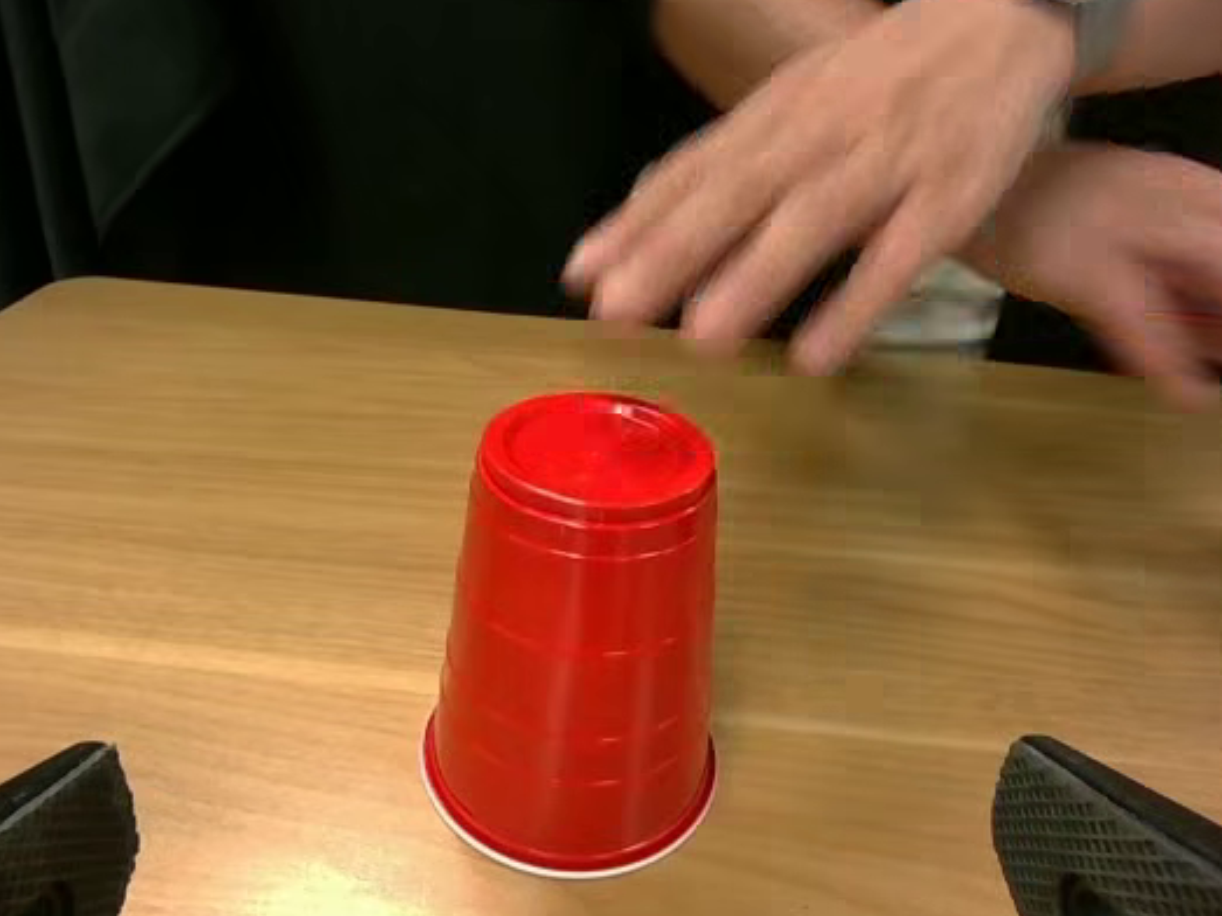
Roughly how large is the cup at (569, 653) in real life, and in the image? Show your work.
True span ≈ 13.7 cm
Edges: (567, 877), (572, 393)
Span in the image = √((572 - 567)² + (877 - 393)²) = 484 px
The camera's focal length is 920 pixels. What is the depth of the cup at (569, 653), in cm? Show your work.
Depth = focal length × true span / span in the image = 920 × 13.7 / 484 = 26.0 cm
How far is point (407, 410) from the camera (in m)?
0.493
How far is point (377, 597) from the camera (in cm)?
35.7
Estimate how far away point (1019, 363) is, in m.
0.638
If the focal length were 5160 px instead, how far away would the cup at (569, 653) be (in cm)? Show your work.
Depth = focal length × true span / span in the image = 5160 × 13.7 / 484 = 146.1 cm
